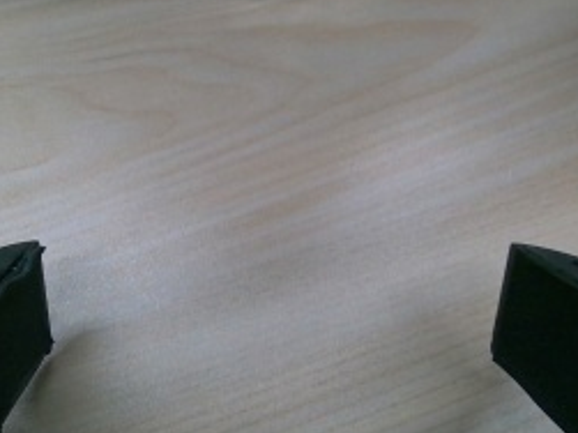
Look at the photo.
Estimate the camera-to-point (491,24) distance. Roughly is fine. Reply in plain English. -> Approximately 17 cm.
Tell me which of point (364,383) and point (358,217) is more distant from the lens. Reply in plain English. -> Farther: point (358,217)
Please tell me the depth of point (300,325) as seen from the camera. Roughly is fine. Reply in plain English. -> 11 cm, roughly.
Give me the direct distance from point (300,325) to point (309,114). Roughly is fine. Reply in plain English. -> Straight line: 6 cm.
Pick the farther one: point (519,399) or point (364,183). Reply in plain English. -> Looks like point (364,183).
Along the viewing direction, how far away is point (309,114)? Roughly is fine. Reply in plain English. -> It's about 14 cm away.
